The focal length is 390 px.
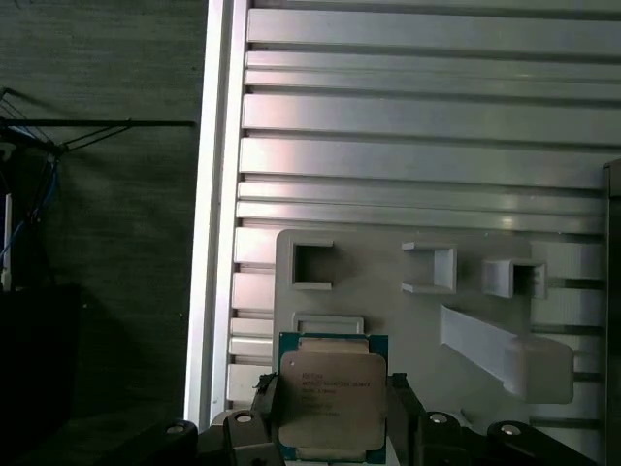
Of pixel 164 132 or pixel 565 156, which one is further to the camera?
pixel 164 132

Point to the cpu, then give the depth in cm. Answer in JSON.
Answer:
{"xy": [332, 396], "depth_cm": 15.3}

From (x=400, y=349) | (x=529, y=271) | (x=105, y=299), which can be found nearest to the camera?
(x=529, y=271)

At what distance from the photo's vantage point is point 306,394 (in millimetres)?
153

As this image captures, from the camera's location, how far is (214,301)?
0.34m

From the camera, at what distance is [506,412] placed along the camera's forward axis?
1.055 ft

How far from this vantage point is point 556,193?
1.097 ft

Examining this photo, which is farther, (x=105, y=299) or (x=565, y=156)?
(x=105, y=299)

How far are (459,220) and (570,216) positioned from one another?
97mm

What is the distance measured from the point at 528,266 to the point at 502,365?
4.91 inches

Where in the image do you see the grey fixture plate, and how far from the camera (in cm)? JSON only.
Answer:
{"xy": [388, 301], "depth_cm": 32.7}

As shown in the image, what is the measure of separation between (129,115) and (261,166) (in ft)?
3.55

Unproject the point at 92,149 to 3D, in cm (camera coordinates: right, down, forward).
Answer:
(-69.0, -28.1, 121.9)

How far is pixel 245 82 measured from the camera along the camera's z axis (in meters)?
0.35

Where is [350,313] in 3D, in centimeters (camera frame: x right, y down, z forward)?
(3.6, 6.4, 32.7)

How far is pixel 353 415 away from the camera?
0.15 metres

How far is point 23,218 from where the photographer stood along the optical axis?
3.431 ft

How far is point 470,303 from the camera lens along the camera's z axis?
0.33 meters

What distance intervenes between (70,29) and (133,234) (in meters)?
0.71
